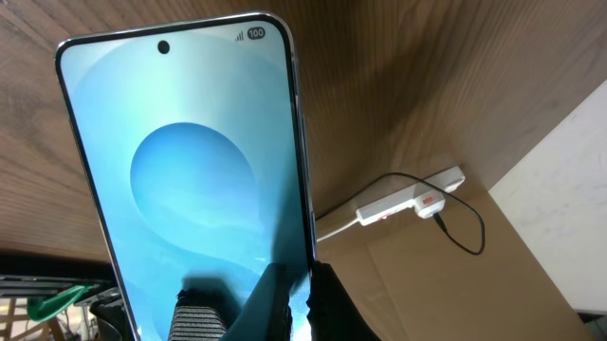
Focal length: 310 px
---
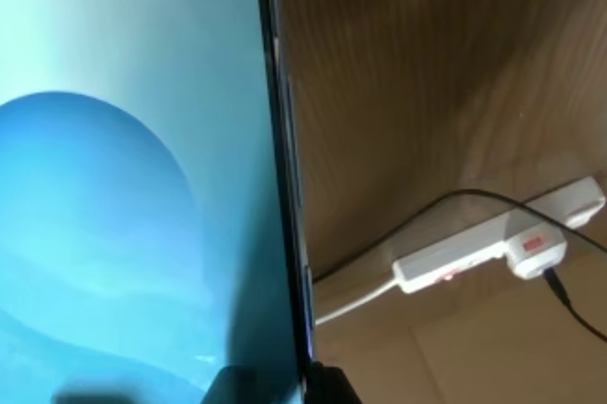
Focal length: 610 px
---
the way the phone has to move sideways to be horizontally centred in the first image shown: right.
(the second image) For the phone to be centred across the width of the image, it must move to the right.
